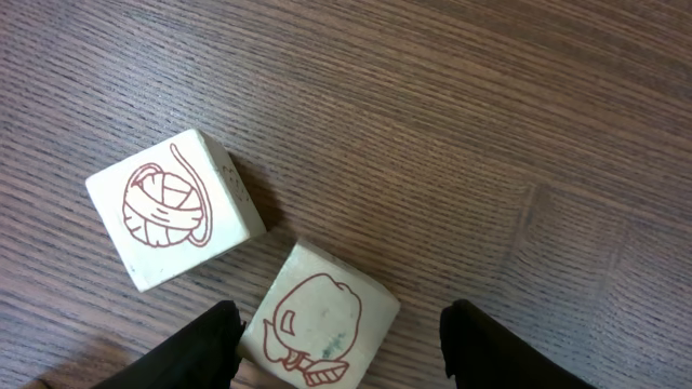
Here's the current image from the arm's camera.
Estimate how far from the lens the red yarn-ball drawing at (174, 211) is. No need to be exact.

8 centimeters or so.

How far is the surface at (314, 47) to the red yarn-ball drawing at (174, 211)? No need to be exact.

approx 7 centimeters

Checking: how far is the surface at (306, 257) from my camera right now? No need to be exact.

Close to 9 centimeters.

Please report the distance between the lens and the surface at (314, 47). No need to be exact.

12 centimeters from the camera.

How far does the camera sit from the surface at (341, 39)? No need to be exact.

12 centimeters from the camera.

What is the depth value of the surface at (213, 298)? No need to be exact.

The camera is 11 centimeters from the surface at (213, 298).

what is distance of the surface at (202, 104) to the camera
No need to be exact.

Estimated at 11 centimeters.

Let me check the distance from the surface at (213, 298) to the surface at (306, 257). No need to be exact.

Approximately 5 centimeters.

